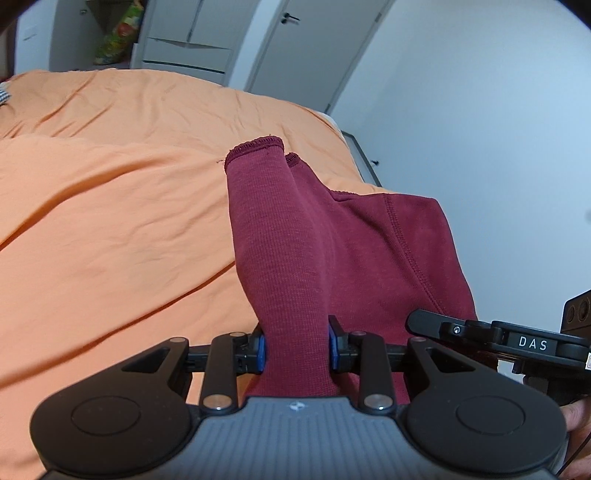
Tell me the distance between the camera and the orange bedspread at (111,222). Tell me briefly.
It's about 15.3 inches away.
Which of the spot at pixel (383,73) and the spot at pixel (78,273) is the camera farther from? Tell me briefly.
I think the spot at pixel (383,73).
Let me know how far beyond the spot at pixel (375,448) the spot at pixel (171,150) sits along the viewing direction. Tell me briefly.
It's 19.2 inches deeper.
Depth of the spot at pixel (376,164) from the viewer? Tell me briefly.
93.6 inches.
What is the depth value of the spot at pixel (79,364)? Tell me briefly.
It's about 9.6 inches away.
